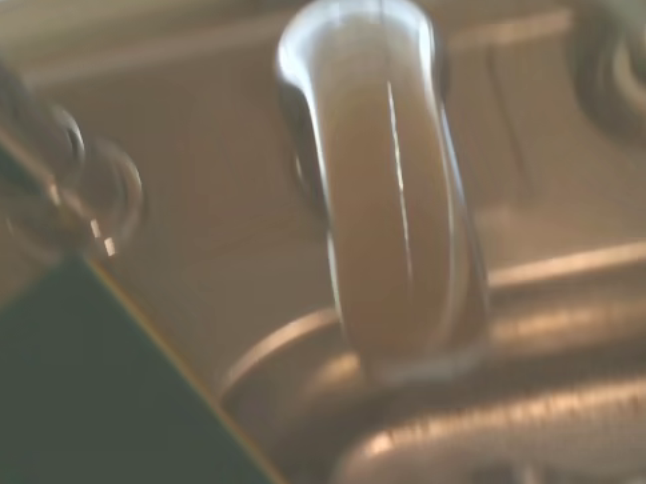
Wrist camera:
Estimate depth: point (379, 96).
~22.1 centimeters
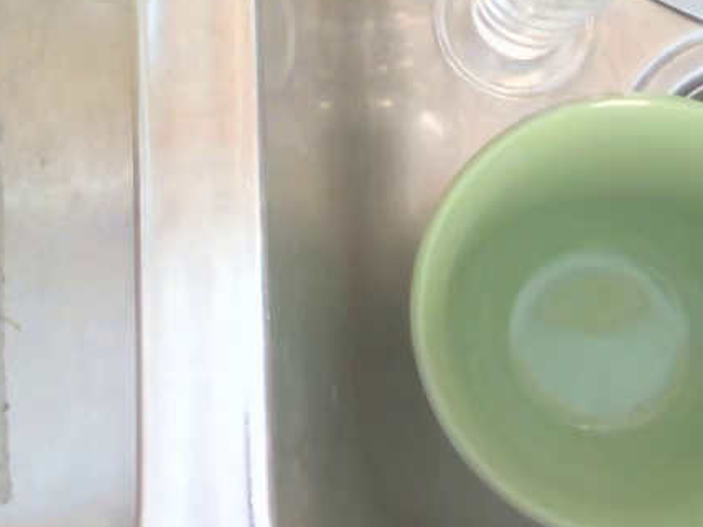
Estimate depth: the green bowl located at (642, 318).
~40.1 centimeters
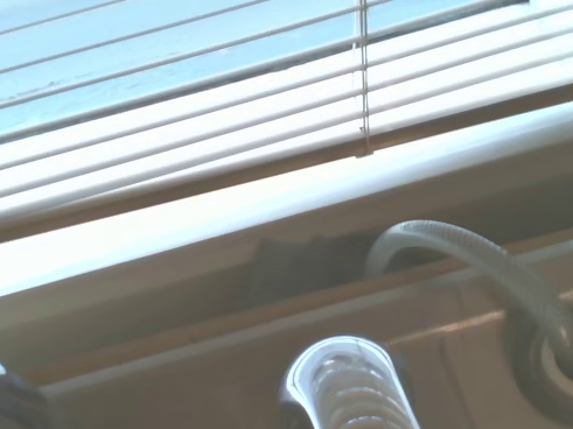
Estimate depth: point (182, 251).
~46.1 centimeters
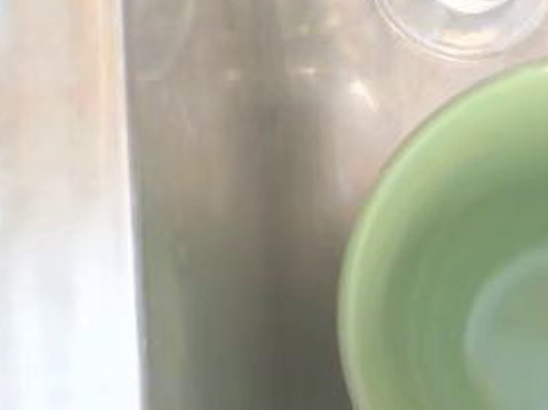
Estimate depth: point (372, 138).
~42.5 centimeters
